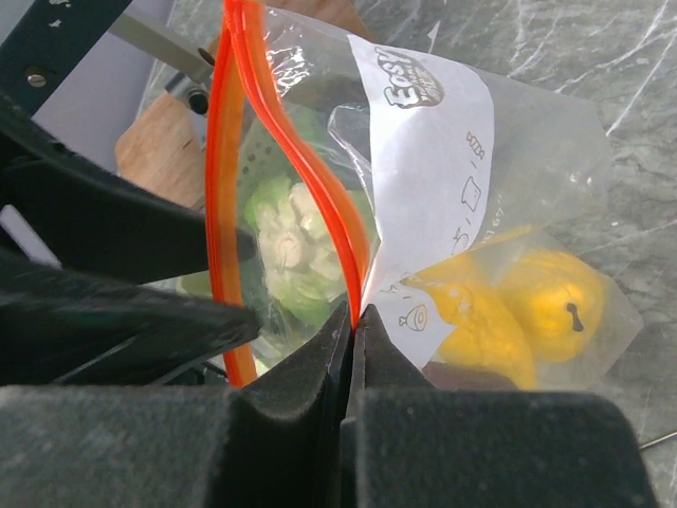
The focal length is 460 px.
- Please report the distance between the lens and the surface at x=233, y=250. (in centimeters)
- 18.8 centimeters
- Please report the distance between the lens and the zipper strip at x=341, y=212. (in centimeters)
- 12.2 centimeters
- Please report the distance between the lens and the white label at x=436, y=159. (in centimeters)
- 13.9 centimeters
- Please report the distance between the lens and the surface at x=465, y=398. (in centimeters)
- 3.2 centimeters
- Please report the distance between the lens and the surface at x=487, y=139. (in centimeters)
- 15.2 centimeters
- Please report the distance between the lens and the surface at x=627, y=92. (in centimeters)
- 35.2 centimeters
